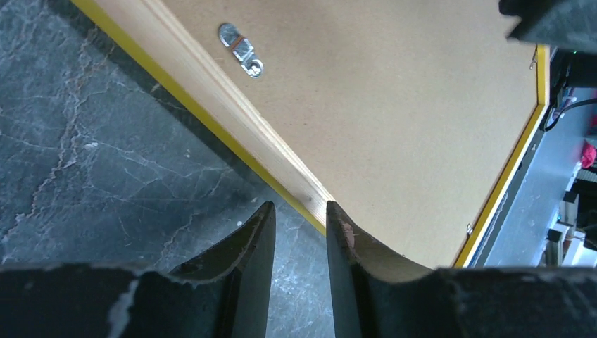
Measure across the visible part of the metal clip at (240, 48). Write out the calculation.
Real span ≈ 2.3 cm
Endpoints: (222, 25), (260, 73)
Span in pixels = √((260 − 222)² + (73 − 25)²) = 61 px
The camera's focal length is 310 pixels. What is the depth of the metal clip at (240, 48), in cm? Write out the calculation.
Depth = focal length × real span / span in pixels = 310 × 2.3 / 61 = 11.7 cm
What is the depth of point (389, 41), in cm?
17.9
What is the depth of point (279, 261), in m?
0.18
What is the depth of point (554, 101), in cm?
45.0
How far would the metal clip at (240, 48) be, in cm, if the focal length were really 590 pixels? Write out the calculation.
Depth = focal length × real span / span in pixels = 590 × 2.3 / 61 = 22.2 cm
